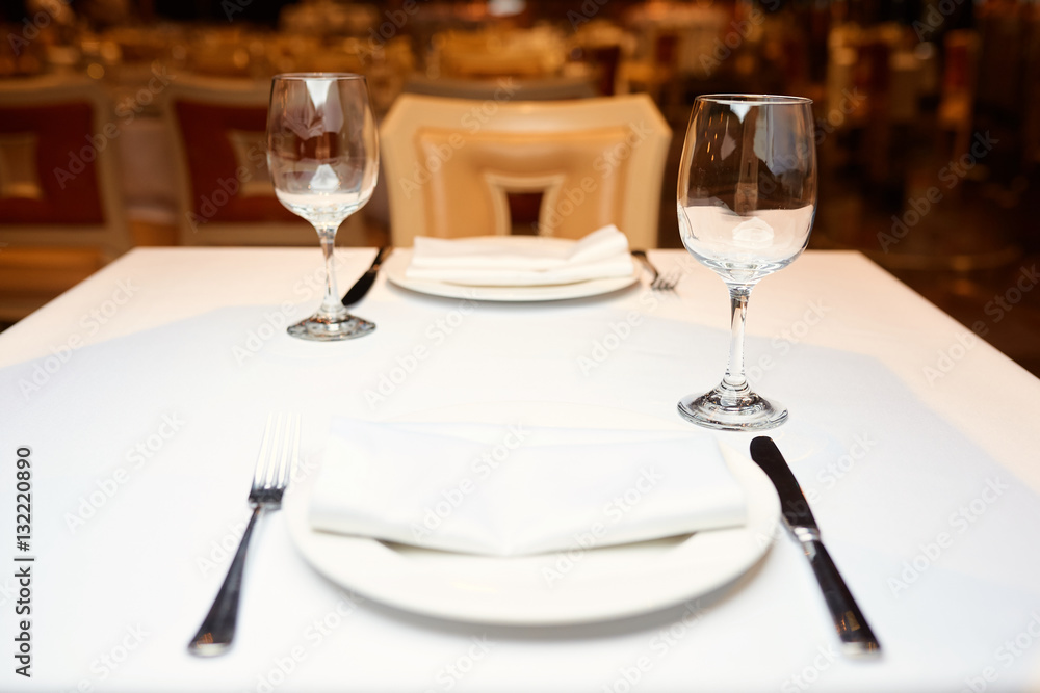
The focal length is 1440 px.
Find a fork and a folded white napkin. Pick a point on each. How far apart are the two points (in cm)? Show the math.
Fork: pixel (261, 503), depth ~ 85.5 cm
Folded white napkin: pixel (519, 486), depth ~ 80.4 cm
Difference in the image plane ~ 15.4 cm
Depth difference = 85.5 - 80.4 = 5.1 cm
Straight-line distance = sqrt(difference in the image plane**2 + depth difference**2) = sqrt(15.4**2 + 5.1**2) = 16.2 cm
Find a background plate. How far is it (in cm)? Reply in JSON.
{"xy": [503, 292], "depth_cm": 129.5}
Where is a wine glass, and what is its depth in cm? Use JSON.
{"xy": [746, 221], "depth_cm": 96.0}
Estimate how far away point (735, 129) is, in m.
0.941
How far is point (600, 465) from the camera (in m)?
0.821
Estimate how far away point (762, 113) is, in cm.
93.4
